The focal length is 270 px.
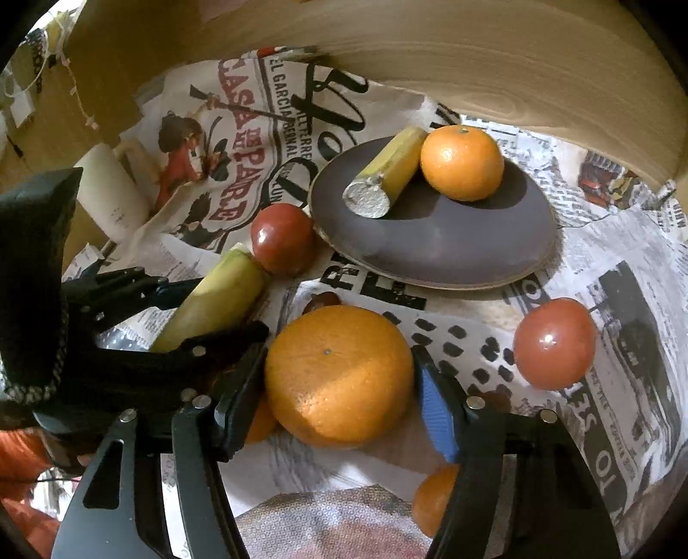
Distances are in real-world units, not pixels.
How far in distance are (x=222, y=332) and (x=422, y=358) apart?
0.322ft

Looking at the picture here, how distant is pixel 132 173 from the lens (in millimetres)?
274

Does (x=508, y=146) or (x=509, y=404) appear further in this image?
(x=508, y=146)

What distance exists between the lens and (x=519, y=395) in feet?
0.345

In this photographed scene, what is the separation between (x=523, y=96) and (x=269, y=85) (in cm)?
28.0

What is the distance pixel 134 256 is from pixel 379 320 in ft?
0.865

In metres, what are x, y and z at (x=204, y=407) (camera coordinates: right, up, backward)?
(-0.040, -0.037, -0.068)

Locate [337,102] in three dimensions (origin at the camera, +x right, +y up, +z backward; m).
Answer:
(0.000, 0.195, -0.236)

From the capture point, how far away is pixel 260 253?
161 millimetres

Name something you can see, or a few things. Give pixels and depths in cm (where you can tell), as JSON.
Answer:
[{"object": "mandarin", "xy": [462, 162], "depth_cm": 15.3}, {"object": "dark plate", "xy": [451, 241], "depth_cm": 16.7}, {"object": "wooden wall", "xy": [473, 65]}, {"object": "white mug", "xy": [114, 189]}, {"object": "large orange", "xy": [340, 374], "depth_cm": 8.7}]

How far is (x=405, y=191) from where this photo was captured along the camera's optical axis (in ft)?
0.666

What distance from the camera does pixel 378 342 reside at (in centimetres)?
9.5

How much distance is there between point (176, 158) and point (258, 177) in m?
0.144

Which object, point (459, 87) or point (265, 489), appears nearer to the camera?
point (265, 489)

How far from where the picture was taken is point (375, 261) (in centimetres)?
15.6

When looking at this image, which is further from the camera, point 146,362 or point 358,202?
point 358,202

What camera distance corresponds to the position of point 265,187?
0.250 meters

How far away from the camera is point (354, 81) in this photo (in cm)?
21.0
